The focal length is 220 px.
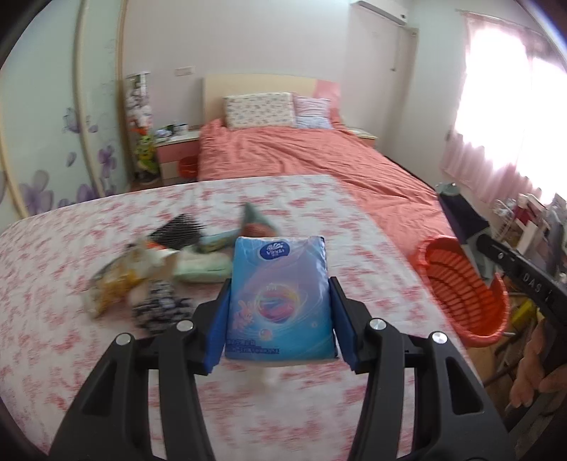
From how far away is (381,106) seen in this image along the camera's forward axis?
94.11 inches

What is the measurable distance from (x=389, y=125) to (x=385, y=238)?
3064 millimetres

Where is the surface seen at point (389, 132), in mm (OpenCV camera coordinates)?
(1580, -1471, 2691)

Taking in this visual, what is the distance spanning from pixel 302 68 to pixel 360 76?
781mm

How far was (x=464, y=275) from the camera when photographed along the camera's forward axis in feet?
1.311

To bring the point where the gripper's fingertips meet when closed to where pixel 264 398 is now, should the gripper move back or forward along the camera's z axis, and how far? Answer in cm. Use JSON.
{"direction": "forward", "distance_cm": 3.7}

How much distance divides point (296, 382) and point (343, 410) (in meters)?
0.060

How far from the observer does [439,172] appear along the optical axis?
2125 mm

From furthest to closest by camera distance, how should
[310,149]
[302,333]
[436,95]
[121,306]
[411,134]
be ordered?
[411,134]
[436,95]
[310,149]
[121,306]
[302,333]

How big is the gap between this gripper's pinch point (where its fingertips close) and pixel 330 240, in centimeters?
24.0

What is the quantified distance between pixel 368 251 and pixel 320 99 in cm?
223.1

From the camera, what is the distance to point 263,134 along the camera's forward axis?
5.662 feet

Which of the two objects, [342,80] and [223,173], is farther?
[342,80]

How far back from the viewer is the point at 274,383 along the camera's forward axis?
180 millimetres

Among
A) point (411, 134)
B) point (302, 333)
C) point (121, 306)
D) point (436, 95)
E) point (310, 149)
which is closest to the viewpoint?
point (302, 333)

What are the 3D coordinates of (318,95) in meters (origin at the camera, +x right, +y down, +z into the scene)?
(0.396, -1.489, 2.018)

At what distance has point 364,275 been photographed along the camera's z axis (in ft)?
0.985

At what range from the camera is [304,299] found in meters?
0.102

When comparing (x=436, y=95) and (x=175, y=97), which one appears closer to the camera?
(x=175, y=97)

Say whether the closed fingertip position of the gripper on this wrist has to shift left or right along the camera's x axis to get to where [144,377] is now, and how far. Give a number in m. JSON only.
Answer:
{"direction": "left", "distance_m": 0.051}

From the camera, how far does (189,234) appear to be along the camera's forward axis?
1.042ft

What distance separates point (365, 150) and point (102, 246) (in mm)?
1862

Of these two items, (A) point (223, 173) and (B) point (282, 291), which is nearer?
(B) point (282, 291)

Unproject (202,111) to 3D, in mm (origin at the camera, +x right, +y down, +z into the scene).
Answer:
(-801, -1208, 1851)

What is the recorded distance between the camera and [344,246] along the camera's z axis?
0.346m

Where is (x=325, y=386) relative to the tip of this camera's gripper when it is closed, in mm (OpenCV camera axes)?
(44, 124, 49)

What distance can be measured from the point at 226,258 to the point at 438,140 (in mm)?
2889
